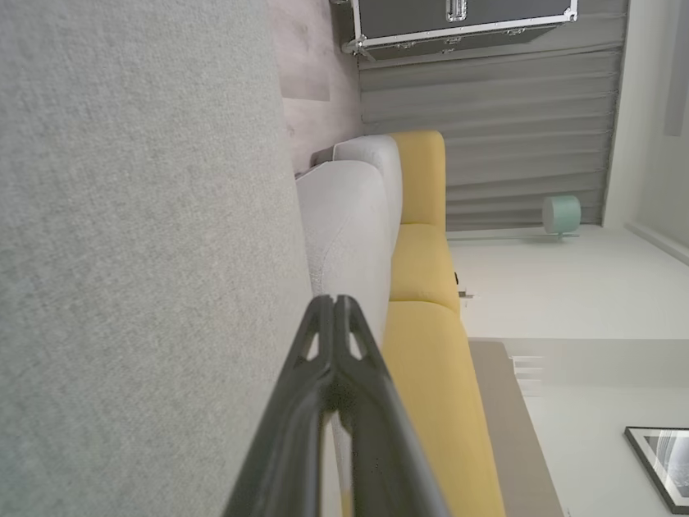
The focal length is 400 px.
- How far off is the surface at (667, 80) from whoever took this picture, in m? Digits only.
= 3.07
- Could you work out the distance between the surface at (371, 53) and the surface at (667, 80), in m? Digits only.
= 2.31
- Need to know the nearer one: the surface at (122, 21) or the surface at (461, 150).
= surface at (122, 21)
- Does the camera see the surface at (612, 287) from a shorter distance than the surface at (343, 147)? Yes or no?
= No
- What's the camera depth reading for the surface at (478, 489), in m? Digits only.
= 0.89
